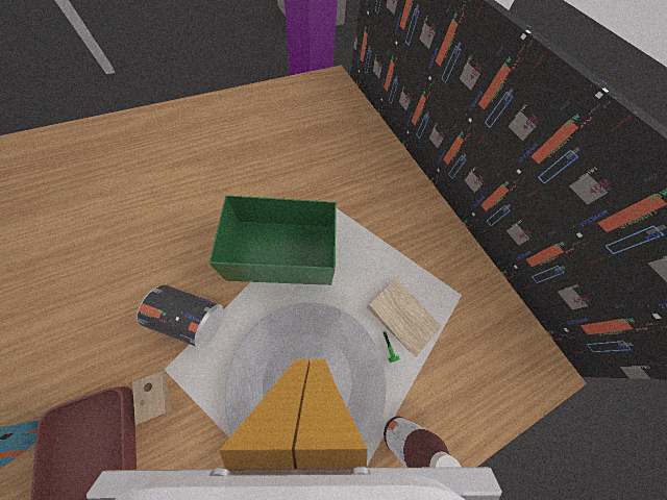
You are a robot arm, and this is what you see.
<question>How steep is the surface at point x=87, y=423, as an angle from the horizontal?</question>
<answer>about 0°</answer>
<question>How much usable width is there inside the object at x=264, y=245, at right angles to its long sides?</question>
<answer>about 5.2 in</answer>
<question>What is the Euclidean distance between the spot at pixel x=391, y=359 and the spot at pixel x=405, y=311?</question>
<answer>about 3.7 in</answer>
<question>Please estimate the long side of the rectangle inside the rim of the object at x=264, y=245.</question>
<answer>about 8.0 in</answer>
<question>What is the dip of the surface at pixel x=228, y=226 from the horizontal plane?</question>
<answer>about 90°</answer>
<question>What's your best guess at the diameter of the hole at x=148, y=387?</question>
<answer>about 0.5 in</answer>
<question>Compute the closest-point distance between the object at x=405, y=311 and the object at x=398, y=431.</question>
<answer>about 3.9 in</answer>
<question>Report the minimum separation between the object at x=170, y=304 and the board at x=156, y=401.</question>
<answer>about 2.1 in</answer>
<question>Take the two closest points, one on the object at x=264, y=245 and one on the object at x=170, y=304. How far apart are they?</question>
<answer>about 1.9 in</answer>
